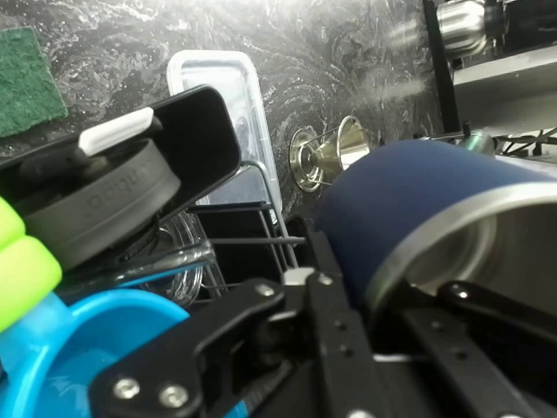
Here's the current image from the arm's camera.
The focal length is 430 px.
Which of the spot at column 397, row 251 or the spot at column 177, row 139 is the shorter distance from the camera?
The spot at column 397, row 251

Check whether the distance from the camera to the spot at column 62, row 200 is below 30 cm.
Yes

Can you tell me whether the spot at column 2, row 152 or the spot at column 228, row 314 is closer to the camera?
The spot at column 228, row 314

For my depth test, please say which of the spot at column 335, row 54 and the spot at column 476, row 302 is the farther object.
The spot at column 335, row 54

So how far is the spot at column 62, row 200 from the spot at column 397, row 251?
Around 11.1 cm

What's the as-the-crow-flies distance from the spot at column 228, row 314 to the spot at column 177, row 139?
Around 18.2 cm

